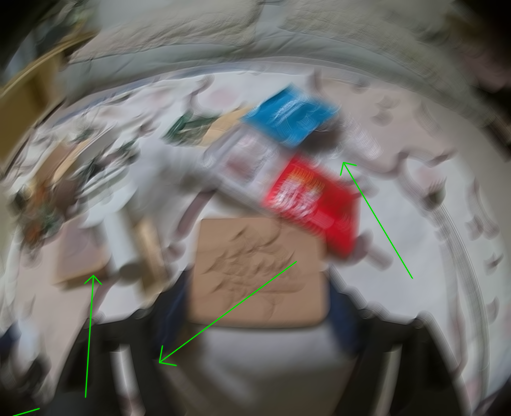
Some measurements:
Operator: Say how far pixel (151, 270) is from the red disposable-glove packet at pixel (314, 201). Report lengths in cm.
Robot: 11.1
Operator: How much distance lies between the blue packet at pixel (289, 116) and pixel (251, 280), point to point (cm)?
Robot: 13.4
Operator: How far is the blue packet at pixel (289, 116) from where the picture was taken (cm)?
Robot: 15.0
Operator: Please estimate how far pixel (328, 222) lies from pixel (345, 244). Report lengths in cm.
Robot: 1.8
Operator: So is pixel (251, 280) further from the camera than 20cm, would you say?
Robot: Nope.
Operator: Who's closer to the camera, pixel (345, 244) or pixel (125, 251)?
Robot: pixel (125, 251)
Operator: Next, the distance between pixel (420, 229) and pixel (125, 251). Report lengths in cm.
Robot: 20.7
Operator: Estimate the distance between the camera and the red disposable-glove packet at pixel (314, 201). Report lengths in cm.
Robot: 12.1
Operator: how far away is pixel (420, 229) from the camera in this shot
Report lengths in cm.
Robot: 12.4
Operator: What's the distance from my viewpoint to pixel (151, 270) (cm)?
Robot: 10.5
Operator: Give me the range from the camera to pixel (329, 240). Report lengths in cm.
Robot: 11.1
